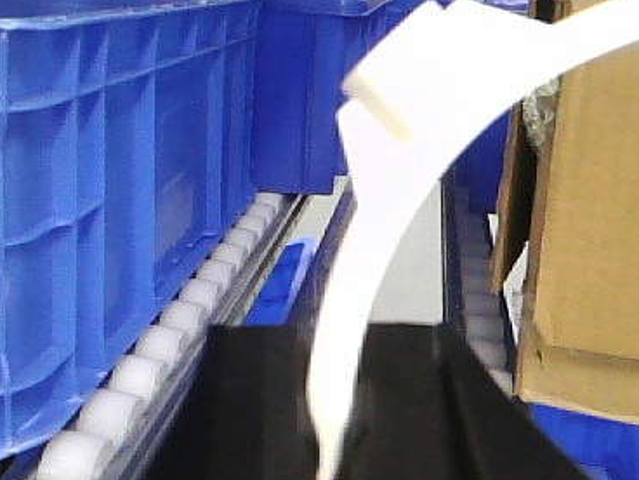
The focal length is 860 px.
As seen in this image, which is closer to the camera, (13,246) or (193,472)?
(193,472)

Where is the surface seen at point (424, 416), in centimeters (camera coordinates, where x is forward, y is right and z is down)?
(9.7, 1.1, 1.9)

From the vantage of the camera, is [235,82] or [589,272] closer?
[589,272]

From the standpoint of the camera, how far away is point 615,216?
38.3cm

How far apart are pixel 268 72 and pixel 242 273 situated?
0.187 meters

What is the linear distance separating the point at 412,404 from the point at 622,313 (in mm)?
323

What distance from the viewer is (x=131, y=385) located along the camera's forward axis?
0.421 metres

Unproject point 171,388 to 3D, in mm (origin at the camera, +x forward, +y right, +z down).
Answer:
(442, -74, 73)

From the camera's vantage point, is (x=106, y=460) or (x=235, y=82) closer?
(x=106, y=460)

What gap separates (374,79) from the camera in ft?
0.370

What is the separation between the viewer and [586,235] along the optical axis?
38.7 cm

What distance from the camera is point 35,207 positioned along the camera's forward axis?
0.330 m

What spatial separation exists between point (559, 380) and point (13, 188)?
264 millimetres

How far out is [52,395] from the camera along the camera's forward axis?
365 millimetres

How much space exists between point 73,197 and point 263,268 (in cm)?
31.3

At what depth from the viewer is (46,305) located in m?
0.351

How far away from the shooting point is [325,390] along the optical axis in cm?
9.7
